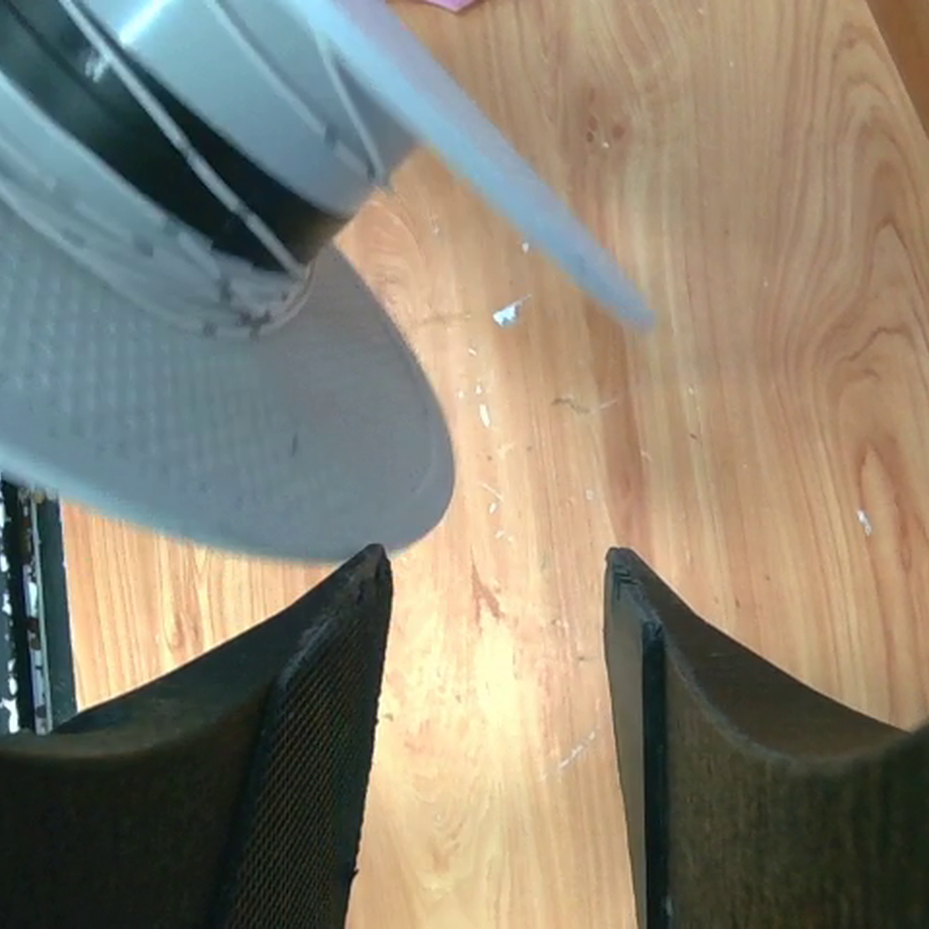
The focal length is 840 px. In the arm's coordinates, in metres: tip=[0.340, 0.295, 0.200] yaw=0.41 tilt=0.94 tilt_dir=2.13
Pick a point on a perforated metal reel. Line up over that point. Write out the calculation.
Perforated metal reel: pixel (59, 279)
Going straight down, the gripper lands at: (612, 535)
Error right in the picture ≈ -0.059 m
Error up in the picture ≈ 0.045 m
Picture right, in the arm's axes = (cos(yaw), sin(yaw)) = (cos(0.41), sin(0.41)) = (0.917, 0.399)
Picture up, in the arm's axes = (-sin(yaw), cos(yaw)) = (-0.399, 0.917)
Move = error right × picture right + error up × picture up = -0.059 × (0.917, 0.399) + 0.045 × (-0.399, 0.917) = (-0.072, 0.018) m
Target = tip + move = (0.340, 0.295) + (-0.072, 0.018) = (0.268, 0.313) m
Distance to move = √((-0.072)² + 0.018²) = 0.074 m
Already lined up (within 0.02 m)? 0.074 ≥ 0.02, so no
